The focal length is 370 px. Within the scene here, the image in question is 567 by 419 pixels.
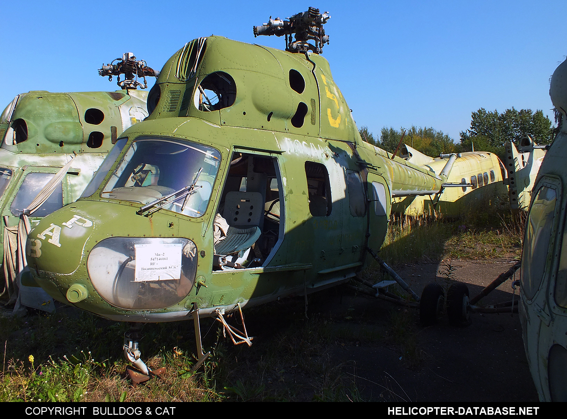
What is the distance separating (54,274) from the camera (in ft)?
9.41

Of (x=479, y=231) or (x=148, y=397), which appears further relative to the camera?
(x=479, y=231)

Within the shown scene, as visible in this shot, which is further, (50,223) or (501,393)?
(501,393)

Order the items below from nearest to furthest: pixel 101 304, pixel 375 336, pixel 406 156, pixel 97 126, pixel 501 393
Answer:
pixel 101 304 → pixel 501 393 → pixel 375 336 → pixel 97 126 → pixel 406 156

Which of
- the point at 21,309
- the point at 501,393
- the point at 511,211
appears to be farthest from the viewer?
the point at 511,211

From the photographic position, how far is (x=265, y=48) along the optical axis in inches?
188

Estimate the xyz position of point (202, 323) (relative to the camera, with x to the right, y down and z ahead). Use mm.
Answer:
(-1121, 1579, 5109)

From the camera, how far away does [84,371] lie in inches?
145

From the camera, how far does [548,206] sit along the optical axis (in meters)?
2.57

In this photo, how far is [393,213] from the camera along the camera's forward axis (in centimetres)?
1119

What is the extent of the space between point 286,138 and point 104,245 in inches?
93.9

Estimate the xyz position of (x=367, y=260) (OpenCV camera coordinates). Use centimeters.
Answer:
(125, 76, 552)

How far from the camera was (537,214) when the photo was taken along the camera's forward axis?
9.07 ft

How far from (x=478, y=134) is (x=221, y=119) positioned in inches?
1512

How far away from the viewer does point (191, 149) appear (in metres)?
3.68

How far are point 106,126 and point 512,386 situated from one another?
874cm

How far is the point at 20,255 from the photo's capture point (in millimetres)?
6281

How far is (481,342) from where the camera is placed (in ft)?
15.0

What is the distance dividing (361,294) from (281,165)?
320cm

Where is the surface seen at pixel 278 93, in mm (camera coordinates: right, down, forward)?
(-66, -1393, 4453)

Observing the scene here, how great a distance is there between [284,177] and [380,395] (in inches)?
94.5

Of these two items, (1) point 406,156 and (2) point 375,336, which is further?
(1) point 406,156

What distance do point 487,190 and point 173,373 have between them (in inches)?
442
